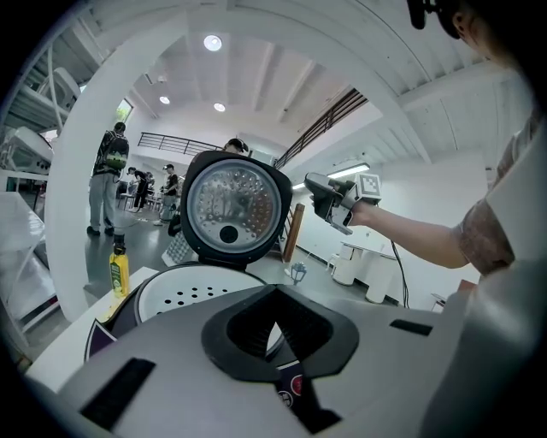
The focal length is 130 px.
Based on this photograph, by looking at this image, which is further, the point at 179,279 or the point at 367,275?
the point at 367,275

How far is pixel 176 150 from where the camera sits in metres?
4.968

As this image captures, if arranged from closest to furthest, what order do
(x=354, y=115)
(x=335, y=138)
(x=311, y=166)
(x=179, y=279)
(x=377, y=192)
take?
(x=179, y=279) → (x=377, y=192) → (x=354, y=115) → (x=335, y=138) → (x=311, y=166)

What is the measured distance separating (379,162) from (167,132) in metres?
8.726

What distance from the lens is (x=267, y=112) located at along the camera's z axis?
5.637 meters

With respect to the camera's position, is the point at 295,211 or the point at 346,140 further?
the point at 295,211

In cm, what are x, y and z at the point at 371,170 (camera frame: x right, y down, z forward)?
(224.1, -114.7, 241.9)

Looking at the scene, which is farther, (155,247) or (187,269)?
(155,247)

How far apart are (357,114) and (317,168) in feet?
6.689

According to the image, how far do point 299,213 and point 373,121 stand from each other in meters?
2.054

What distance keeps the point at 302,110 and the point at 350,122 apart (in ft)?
16.922

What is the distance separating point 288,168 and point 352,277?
354.3 centimetres

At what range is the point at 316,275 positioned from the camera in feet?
7.706

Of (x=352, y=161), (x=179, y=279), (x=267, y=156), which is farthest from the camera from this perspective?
(x=267, y=156)

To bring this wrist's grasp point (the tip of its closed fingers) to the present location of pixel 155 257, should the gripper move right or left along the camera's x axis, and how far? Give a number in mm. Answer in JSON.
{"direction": "left", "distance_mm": 1578}

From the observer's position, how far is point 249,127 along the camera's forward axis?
5838 millimetres

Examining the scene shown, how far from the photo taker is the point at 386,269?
1.572 m

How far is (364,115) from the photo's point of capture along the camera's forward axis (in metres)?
1.303

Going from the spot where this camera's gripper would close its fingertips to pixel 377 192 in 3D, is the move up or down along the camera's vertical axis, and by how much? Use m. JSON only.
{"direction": "up", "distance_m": 0.121}

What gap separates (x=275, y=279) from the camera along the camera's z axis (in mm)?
1864

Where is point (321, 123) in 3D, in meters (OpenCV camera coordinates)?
(1.287, -2.572, 2.817)

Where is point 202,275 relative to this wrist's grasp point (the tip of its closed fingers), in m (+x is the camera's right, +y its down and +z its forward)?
(-0.169, 0.070, 0.150)

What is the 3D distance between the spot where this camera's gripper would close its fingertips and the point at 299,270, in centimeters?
48.1

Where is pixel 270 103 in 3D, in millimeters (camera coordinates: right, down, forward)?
(-121, -5725, 4982)

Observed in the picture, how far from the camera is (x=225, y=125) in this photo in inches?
215.91

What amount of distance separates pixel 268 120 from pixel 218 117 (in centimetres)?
263.9

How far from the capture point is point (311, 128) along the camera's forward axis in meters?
3.325
